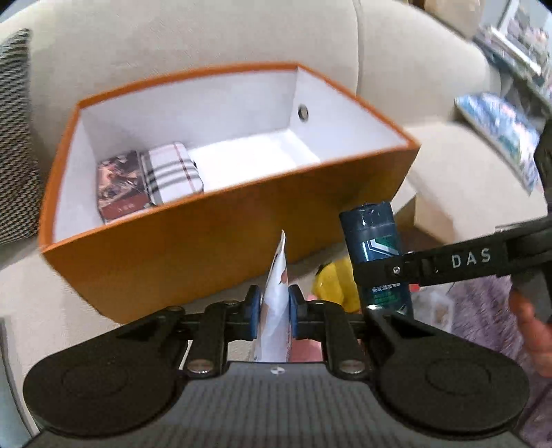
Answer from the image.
depth of the plaid pack at (x=170, y=171)
Report lengths in metres. Round it. 0.28 m
Would you say the surface at (x=273, y=168) or the dark printed pack at (x=120, y=185) is farther from the camera? the surface at (x=273, y=168)
Assess if the surface at (x=69, y=240) is at a larger distance from the camera than the open orange cardboard box at (x=214, y=241). nope
Who's farther from the camera here, the surface at (x=353, y=358) or the surface at (x=428, y=110)? the surface at (x=428, y=110)
In this picture, how far from the camera is the surface at (x=185, y=41) (metres)? Round it. 0.24 m
